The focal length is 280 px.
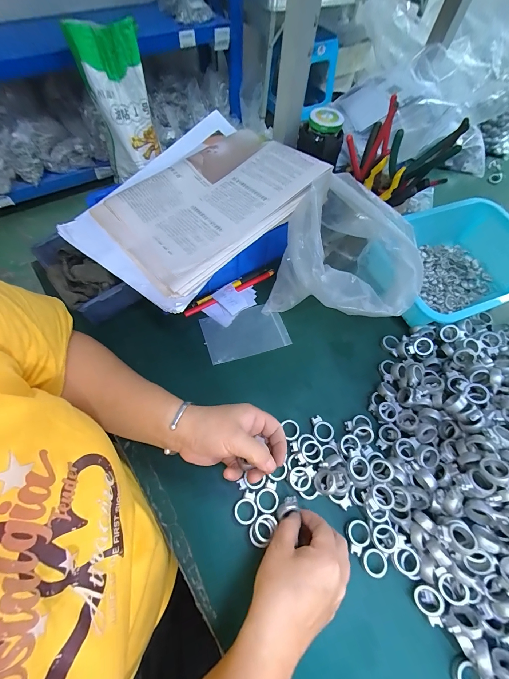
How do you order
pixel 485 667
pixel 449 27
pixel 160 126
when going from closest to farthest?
1. pixel 485 667
2. pixel 449 27
3. pixel 160 126

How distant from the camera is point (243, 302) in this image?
0.441 m

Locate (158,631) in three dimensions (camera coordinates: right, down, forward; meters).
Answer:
(-0.117, 0.355, 0.321)

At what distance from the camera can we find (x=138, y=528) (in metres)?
0.256

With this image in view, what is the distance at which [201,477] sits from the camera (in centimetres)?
32.9

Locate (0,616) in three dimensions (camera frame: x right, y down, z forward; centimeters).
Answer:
(-13.6, 14.8, 14.0)

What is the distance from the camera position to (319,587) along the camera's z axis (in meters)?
0.224

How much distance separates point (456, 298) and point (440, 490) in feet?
1.036

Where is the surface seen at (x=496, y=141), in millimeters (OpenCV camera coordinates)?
(539, -438, 652)

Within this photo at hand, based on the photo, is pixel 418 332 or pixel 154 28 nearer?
pixel 418 332

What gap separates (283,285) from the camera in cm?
44.4

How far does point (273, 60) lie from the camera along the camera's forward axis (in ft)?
4.504

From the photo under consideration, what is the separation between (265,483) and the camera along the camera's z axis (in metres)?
0.322

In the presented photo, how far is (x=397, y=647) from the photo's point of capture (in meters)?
0.272

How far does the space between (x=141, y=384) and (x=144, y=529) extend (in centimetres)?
14.1

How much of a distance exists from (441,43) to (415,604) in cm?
79.9

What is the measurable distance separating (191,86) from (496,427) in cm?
210.5

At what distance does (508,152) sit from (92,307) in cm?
93.8

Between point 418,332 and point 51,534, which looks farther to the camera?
point 418,332

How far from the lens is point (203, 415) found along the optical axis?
0.274 meters

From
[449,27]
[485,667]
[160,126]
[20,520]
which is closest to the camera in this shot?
[20,520]

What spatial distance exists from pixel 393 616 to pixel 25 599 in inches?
13.35

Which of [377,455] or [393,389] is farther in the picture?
[393,389]
